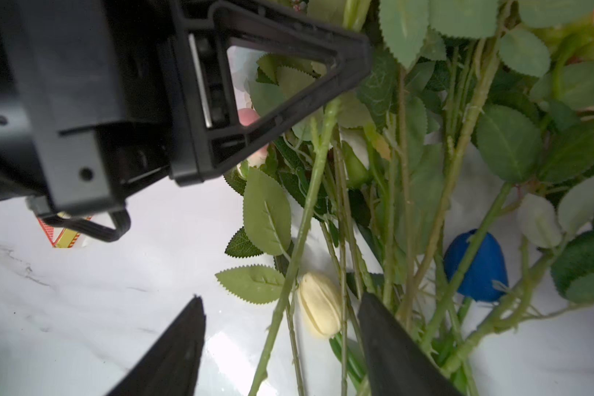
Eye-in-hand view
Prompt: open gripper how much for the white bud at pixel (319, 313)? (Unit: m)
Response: Around 0.030m.

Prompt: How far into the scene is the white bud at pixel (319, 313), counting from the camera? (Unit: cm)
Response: Around 17.6cm.

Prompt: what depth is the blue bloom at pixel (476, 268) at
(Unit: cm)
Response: Around 15.4cm.

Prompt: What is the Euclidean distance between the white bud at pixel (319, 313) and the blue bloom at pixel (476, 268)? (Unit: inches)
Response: Around 4.1in.

